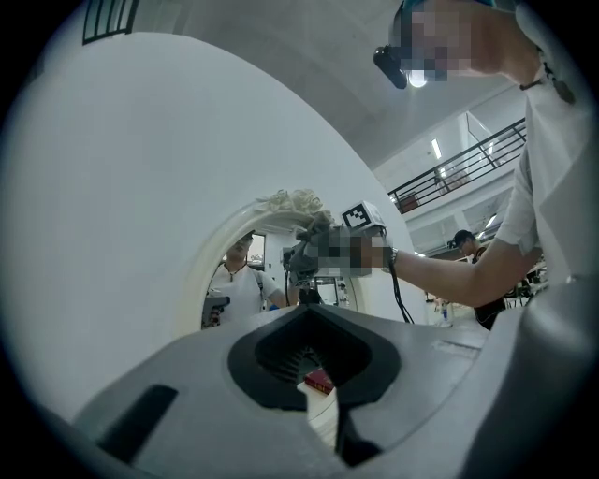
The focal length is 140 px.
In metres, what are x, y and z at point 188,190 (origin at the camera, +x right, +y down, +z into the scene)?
(-0.244, -0.100, 0.241)

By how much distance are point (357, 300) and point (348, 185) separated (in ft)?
1.950

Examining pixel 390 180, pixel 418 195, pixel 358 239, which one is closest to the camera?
pixel 358 239

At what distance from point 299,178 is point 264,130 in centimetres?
24.8

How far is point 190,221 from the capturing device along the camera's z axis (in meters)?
0.230

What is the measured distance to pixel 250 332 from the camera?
0.068 metres

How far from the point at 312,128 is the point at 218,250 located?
0.934 m

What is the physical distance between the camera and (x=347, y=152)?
1065mm

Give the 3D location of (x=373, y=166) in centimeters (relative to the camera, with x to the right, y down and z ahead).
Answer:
(234.2, -241.9, 418.4)

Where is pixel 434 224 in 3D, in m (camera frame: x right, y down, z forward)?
(2.977, -0.314, 2.544)

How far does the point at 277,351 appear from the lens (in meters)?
0.070

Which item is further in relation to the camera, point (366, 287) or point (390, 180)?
point (390, 180)

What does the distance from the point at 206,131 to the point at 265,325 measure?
1.644ft

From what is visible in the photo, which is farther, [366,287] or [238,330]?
[366,287]

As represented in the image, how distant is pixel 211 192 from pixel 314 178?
38.6 cm

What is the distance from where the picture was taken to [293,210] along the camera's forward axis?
0.380 m

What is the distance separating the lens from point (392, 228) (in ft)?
3.453

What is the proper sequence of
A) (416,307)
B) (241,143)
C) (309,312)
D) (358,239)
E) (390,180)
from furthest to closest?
(390,180) > (416,307) > (241,143) > (358,239) > (309,312)

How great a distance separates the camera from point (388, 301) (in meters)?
0.560

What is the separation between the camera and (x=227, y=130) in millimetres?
351

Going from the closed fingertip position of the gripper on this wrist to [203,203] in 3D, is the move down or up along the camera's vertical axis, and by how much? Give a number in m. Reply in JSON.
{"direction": "up", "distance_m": 0.125}

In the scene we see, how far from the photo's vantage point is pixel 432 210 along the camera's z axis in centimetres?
247.3

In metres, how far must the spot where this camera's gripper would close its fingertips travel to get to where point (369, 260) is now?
0.243

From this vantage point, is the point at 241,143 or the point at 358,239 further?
the point at 241,143

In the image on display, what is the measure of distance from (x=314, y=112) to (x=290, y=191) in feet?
3.784

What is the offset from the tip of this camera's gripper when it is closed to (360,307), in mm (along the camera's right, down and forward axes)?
(185, 185, 327)

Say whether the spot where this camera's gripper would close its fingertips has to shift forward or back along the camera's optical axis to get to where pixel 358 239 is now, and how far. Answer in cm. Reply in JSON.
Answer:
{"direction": "forward", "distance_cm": 19.6}
